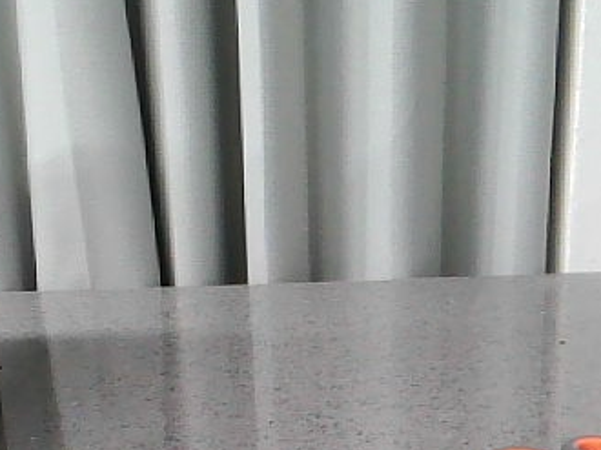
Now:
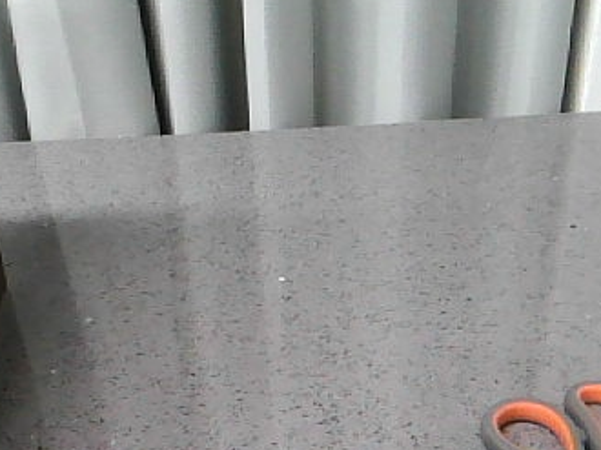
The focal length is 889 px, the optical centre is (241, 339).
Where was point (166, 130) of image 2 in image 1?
[167, 283]
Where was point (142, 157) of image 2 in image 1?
[143, 300]
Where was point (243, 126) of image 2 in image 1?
[241, 281]
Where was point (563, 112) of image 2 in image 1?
[548, 272]
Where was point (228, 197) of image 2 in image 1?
[223, 325]
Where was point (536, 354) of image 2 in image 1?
[531, 426]
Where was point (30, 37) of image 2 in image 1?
[45, 192]
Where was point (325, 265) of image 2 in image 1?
[316, 367]
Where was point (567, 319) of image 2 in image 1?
[561, 403]
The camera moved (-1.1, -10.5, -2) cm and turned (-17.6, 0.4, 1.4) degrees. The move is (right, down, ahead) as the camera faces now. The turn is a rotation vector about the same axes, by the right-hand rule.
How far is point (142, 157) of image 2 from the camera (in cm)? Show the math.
In image 1: (143, 300)
Lens distortion: small
Without the rotation = (143, 300) rotated by (17.6, -0.4, -1.4) degrees = (126, 16)
Shift in y = 16 - 157 = -141 px
Pixels from centre = 16 - 339 = -323 px
Depth = (focal length * move down - pixels from centre * move ahead) / shift = (889 * (-10.5) - (-323) * (-2)) / (-141) = (-9334.5 - 646) / (-141) = -9980.5 / (-141) = 70.8 cm
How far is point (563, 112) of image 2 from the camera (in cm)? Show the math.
In image 1: (548, 272)
Lens distortion: small
Without the rotation = (548, 272) rotated by (17.6, -0.4, -1.4) degrees = (559, -26)
Shift in y = -26 - 112 = -138 px
Pixels from centre = -26 - 339 = -365 px
Depth = (focal length * move down - pixels from centre * move ahead) / shift = (889 * (-10.5) - (-365) * (-2)) / (-138) = (-9334.5 - 730) / (-138) = -10064.5 / (-138) = 72.9 cm
